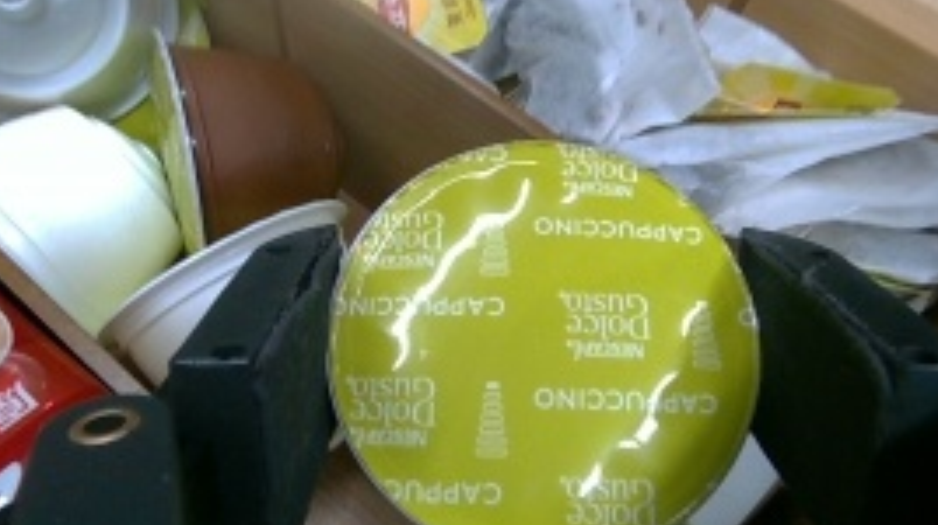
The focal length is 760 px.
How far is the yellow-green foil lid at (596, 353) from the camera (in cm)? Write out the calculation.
Actual size: about 4.6 cm
Opposite edges: (330, 353), (757, 353)
Size in the image = 757 - 330 = 427 px
Distance from the camera = focal length * actual size / size in the image = 760 * 4.6 / 427 = 8.2 cm
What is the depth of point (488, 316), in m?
0.082
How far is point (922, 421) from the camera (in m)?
0.064
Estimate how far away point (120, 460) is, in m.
0.059
